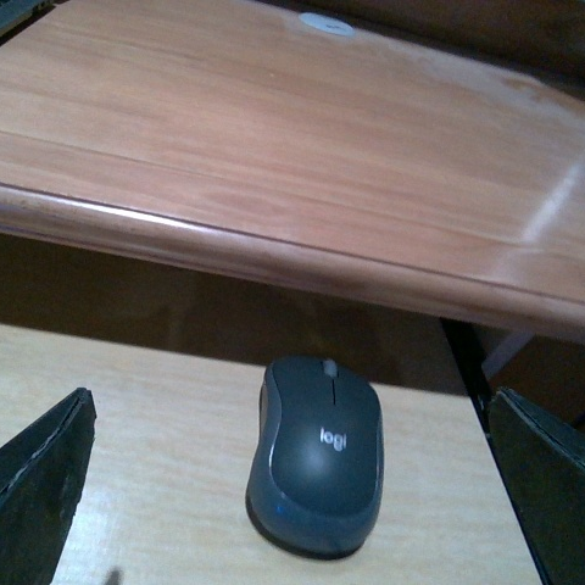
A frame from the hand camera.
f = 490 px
Please report the left/right offset of the mouse at x=318, y=456 from the gripper. Use centimeters. A rough figure will do.
Right 2 cm.
The mouse at x=318, y=456: how far in front of the fingers, along the direction the hand points?
Options: 8 cm | 6 cm | 12 cm
6 cm
Am I supposed to move up or down in my camera frame to point at the mouse at x=318, y=456?
Options: up | down
down
